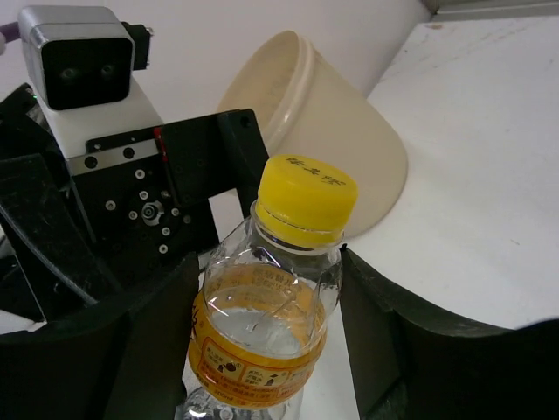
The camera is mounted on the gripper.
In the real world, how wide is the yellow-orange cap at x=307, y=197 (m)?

0.031 metres

